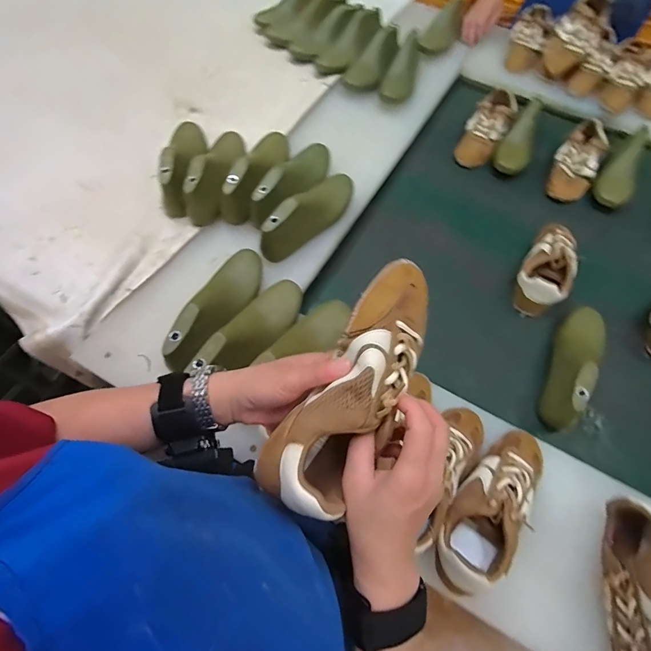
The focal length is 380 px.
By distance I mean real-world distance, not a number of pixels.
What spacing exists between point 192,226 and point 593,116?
94.8cm

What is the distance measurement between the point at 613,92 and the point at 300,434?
1.171 m

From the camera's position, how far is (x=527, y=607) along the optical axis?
0.509 meters

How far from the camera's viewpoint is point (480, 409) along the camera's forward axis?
62.9cm

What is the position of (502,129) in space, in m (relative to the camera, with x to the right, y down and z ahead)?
(0.405, -0.449, 0.875)

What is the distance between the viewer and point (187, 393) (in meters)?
0.326

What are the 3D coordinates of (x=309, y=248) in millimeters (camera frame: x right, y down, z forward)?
(-30, -140, 698)

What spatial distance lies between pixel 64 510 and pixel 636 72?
4.378 feet

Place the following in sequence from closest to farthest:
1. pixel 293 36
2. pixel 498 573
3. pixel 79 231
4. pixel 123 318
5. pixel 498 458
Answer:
pixel 498 573 < pixel 498 458 < pixel 123 318 < pixel 79 231 < pixel 293 36

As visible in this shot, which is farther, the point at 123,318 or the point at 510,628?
the point at 123,318

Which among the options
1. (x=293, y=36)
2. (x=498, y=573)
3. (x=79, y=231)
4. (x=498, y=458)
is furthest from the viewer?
(x=293, y=36)

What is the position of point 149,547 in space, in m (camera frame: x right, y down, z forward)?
(-0.087, 0.110, 0.189)

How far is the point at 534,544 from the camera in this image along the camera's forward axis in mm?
558

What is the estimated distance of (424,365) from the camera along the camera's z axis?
0.685 meters

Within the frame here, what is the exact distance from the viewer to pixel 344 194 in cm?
72.4

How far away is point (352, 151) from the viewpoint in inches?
32.55

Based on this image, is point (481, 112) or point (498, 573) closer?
point (498, 573)

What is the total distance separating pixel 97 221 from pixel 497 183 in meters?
0.836

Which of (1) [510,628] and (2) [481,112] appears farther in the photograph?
(2) [481,112]

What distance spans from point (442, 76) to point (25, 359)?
1191mm

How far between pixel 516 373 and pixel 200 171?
24.92 inches

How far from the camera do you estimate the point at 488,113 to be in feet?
2.868

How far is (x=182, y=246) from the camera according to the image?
68.5 centimetres
